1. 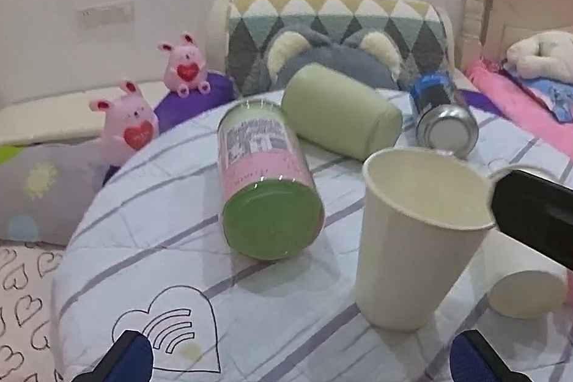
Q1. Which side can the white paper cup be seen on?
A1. right

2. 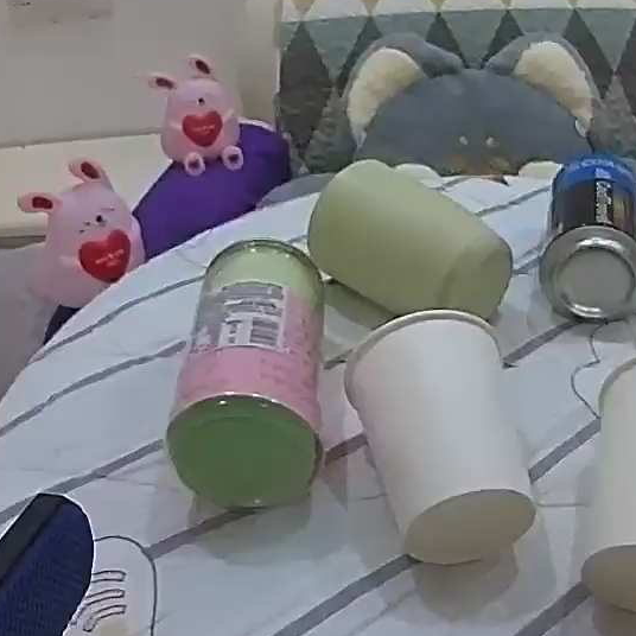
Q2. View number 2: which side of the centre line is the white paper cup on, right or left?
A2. right

